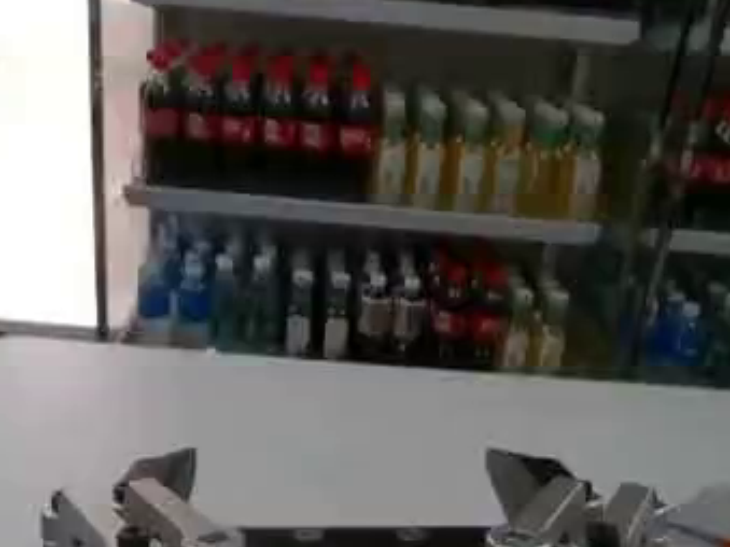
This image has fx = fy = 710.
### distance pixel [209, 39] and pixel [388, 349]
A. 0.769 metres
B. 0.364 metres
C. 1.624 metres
A

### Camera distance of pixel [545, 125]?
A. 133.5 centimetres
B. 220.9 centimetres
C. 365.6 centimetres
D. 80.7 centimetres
A

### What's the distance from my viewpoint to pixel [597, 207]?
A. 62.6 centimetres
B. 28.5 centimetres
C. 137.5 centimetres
C

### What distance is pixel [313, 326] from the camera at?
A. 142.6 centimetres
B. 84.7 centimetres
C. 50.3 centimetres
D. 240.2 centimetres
A

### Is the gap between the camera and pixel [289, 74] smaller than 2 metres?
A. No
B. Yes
B

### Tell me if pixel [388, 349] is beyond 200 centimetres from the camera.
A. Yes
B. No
B

